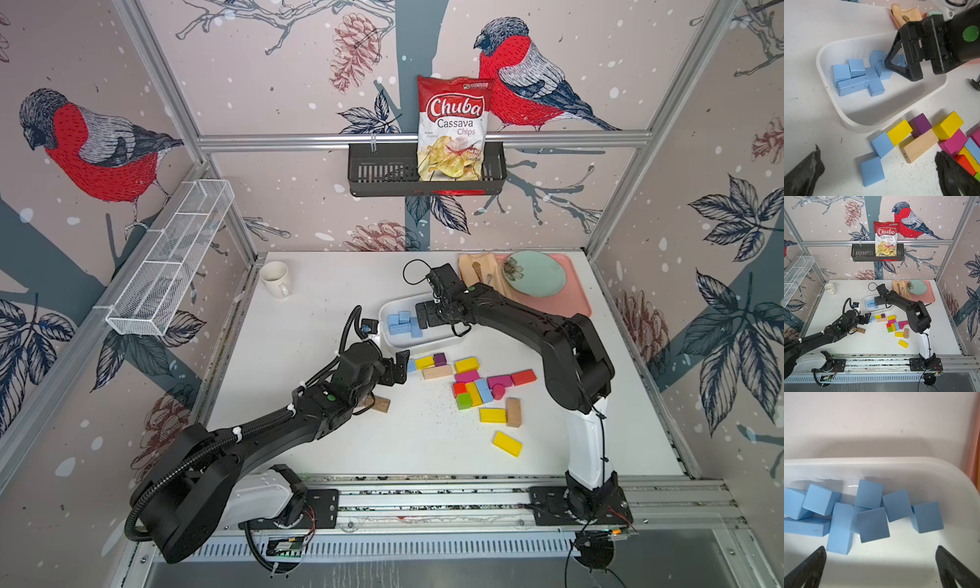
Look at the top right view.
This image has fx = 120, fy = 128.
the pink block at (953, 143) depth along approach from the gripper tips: 10.4 centimetres
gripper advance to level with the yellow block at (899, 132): 10.2 centimetres
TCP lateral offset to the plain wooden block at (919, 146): right by 7.4 centimetres
